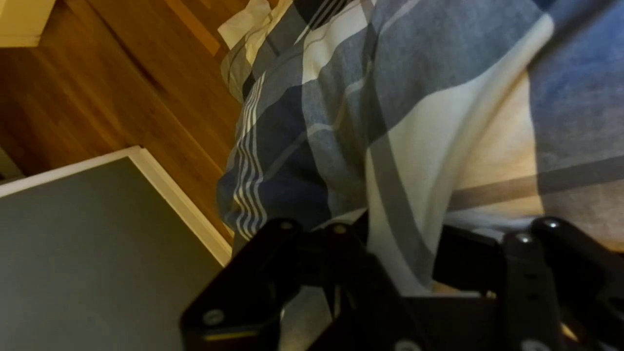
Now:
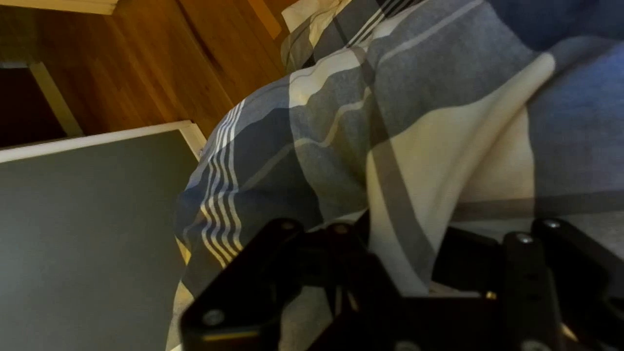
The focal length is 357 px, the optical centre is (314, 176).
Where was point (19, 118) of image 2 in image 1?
out of view
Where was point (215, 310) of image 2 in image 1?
on the gripper
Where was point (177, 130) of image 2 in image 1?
[127, 158]
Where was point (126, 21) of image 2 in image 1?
[54, 51]
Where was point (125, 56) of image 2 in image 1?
[58, 88]
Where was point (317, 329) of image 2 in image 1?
on the gripper
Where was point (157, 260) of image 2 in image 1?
[124, 293]
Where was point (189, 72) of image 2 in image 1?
[131, 97]
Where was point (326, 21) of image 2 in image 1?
[260, 40]
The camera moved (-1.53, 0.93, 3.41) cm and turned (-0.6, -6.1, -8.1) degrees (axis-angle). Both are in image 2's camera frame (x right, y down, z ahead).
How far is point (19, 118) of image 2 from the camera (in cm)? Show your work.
Match in image 1: out of view, so can't triangulate
Depth by eye ≈ 239.7 cm
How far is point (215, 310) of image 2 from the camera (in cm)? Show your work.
Match in image 1: it moves with the camera, so can't triangulate
Depth by eye ≈ 8.8 cm
